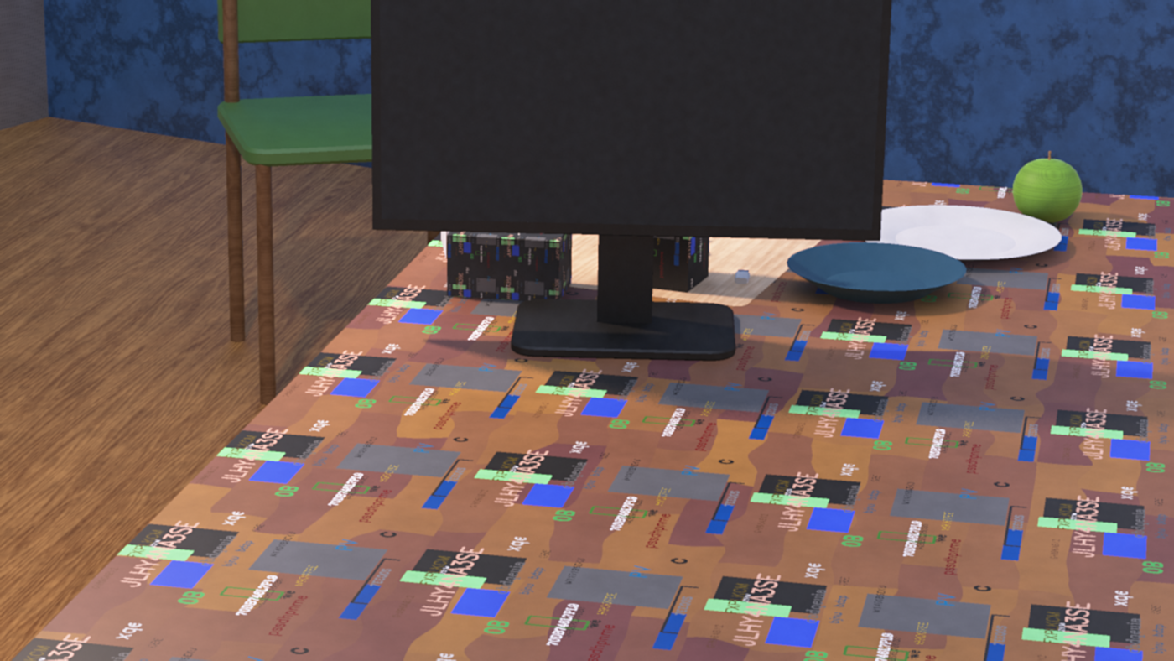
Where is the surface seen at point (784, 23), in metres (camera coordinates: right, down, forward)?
(0.190, -0.295, 2.652)

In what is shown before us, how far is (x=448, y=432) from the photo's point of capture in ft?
8.070

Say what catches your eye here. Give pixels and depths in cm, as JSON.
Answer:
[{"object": "plate", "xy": [967, 231], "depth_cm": 313.4}]

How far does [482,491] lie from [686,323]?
0.499 m

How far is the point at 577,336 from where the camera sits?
270.7 centimetres

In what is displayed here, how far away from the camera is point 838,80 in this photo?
2666mm

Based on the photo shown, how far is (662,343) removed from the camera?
2.690 meters

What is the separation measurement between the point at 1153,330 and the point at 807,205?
38.7 cm

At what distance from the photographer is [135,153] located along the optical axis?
21.758 ft

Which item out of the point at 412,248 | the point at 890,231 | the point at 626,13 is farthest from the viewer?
the point at 412,248

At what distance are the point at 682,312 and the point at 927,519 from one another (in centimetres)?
58.1

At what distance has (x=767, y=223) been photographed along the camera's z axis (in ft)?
8.892

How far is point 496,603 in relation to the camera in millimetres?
2086

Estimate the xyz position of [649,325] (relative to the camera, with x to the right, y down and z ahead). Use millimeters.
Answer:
(62, -5, 2749)

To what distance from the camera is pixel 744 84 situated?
8.761 feet

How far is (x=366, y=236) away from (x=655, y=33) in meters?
3.322

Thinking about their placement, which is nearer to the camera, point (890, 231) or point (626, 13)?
point (626, 13)

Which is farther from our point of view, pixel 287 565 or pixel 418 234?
pixel 418 234
